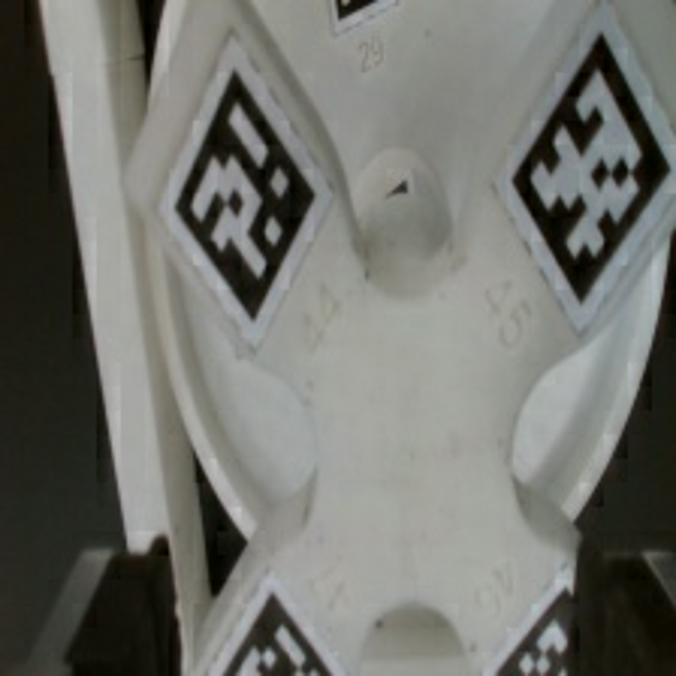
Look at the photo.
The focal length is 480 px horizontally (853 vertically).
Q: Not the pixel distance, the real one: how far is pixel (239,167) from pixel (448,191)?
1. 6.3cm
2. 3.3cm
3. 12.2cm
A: 3
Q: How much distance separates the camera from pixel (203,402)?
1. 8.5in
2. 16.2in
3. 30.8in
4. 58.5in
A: 1
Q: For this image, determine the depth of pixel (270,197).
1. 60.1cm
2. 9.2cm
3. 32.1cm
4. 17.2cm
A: 2
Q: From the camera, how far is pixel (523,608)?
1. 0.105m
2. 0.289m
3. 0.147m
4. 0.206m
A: 1
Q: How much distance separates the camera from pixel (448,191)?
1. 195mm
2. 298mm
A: 1
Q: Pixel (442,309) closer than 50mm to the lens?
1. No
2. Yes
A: 1
